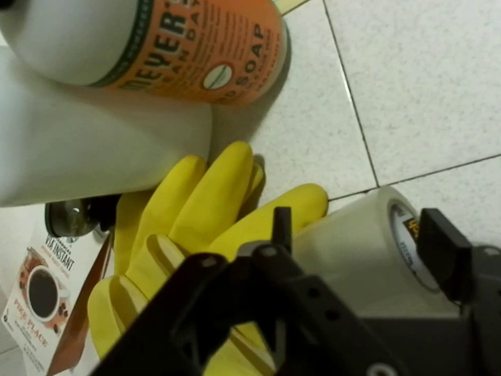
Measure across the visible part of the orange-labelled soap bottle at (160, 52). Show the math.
True size ≈ 12.1 cm
Edge pixels: (14, 52), (286, 52)
Apparent size = 286 − 14 = 272 px
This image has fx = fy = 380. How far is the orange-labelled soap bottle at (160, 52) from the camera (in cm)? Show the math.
Distance = focal length × true size ÷ apparent size = 380 × 12.1 ÷ 272 = 16.9 cm
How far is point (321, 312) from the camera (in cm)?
8.9
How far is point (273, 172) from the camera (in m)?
0.23
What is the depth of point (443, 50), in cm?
17.7
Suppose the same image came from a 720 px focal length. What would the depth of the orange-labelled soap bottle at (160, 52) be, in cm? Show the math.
Distance = focal length × true size ÷ apparent size = 720 × 12.1 ÷ 272 = 32.0 cm
